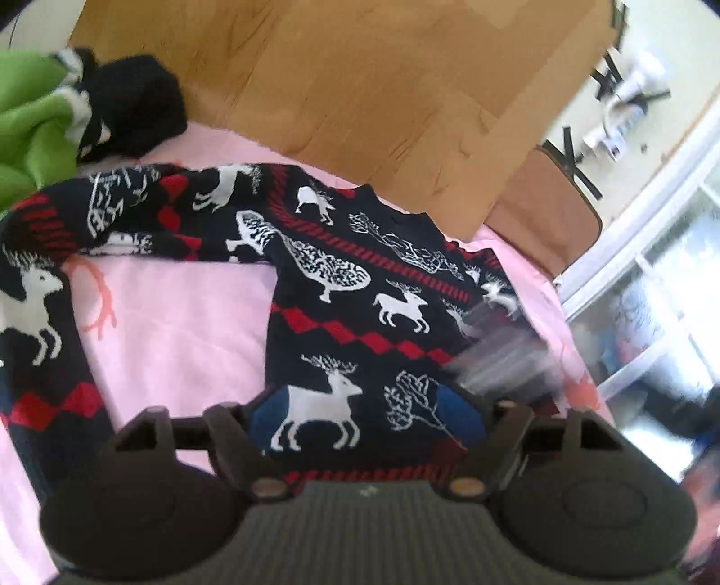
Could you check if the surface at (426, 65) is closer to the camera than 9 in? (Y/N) N
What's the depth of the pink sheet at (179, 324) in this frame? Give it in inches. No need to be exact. 7 in
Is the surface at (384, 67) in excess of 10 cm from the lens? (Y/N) Y
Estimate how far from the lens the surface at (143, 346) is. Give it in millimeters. 153 mm
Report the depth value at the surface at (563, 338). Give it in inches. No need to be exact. 20 in
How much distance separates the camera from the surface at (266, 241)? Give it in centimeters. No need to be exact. 24 cm
